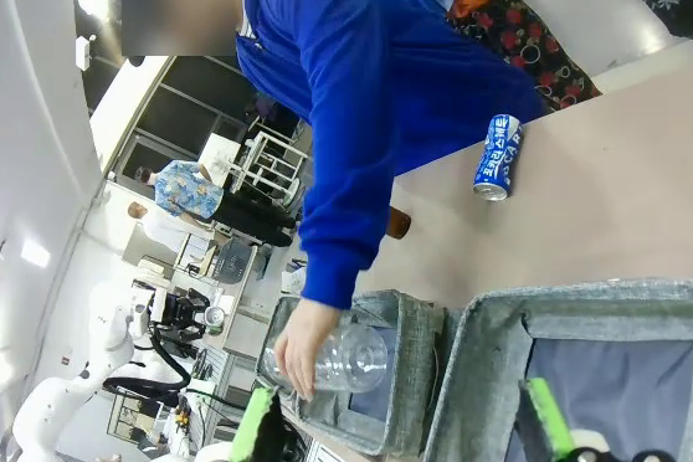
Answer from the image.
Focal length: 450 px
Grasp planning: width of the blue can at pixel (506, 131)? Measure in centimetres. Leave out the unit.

4.6

